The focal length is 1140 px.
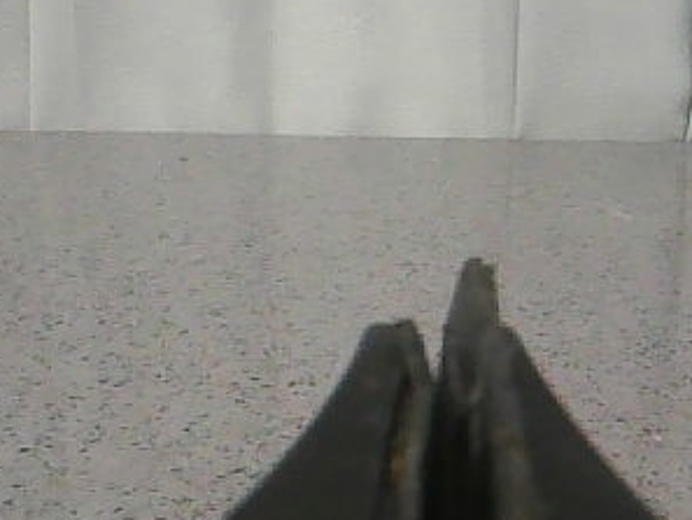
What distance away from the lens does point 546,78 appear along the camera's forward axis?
74.0 centimetres

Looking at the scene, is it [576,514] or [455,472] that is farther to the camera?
[455,472]

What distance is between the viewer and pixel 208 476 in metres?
0.355

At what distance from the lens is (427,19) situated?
73.2 cm

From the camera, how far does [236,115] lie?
766 mm

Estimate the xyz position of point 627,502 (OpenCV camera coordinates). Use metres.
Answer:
(0.021, 0.018, 0.086)

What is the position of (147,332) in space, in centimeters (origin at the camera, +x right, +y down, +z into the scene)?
(-7.6, 2.7, 45.9)

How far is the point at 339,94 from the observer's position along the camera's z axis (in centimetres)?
75.6

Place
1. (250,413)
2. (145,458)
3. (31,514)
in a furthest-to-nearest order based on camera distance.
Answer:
(250,413), (145,458), (31,514)

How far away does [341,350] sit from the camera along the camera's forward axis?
440mm

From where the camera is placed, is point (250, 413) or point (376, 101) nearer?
point (250, 413)

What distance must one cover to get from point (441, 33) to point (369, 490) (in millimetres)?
671

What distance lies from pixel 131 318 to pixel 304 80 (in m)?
0.319

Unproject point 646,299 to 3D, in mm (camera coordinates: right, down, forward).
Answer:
(129, 17, 485)

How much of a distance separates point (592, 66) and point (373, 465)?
68.0cm

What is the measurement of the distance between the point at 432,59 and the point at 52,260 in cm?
30.5

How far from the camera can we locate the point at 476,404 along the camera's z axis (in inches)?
4.12

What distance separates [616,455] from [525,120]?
421 mm

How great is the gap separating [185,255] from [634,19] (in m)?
0.352

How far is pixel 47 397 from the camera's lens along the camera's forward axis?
40.8cm

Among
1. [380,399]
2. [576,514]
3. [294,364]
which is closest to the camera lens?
[576,514]

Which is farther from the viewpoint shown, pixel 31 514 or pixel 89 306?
pixel 89 306

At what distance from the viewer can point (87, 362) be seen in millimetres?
434
